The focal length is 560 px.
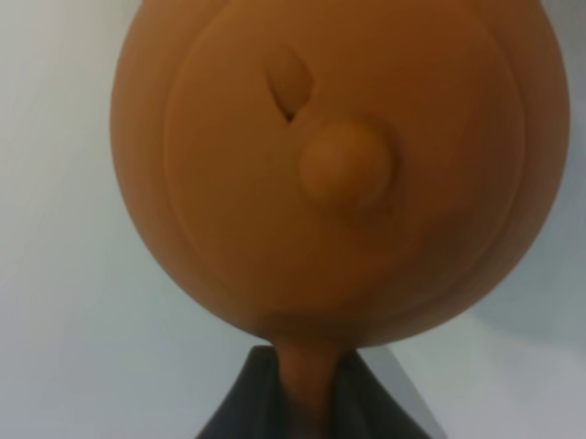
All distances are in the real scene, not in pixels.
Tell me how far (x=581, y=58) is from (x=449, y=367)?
154 millimetres

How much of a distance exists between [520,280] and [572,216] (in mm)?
35

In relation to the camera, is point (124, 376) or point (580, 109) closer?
point (580, 109)

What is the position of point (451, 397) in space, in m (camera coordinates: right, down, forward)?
(0.074, 0.083, 0.259)

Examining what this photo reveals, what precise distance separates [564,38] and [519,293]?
90mm

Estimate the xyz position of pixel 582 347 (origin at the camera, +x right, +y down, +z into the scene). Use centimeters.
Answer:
(9.4, 4.2, 18.2)

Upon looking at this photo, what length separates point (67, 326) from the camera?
24.2cm

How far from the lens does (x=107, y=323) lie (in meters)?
0.239

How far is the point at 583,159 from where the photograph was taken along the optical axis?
0.148 m

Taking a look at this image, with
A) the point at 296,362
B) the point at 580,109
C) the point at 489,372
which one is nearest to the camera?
the point at 296,362

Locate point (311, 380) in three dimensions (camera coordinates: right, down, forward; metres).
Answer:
(0.003, 0.028, 0.095)

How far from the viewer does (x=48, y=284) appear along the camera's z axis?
235 mm

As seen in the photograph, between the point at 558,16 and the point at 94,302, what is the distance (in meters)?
0.197

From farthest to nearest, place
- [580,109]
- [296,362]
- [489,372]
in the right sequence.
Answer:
1. [489,372]
2. [580,109]
3. [296,362]

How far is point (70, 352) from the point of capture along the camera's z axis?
0.809 feet

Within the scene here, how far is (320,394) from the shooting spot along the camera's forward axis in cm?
9.5

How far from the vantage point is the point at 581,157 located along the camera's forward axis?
0.148 metres

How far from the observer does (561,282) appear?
17.5 centimetres

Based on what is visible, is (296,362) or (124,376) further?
(124,376)

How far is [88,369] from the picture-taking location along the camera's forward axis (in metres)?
0.249

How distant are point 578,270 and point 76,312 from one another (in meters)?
0.192
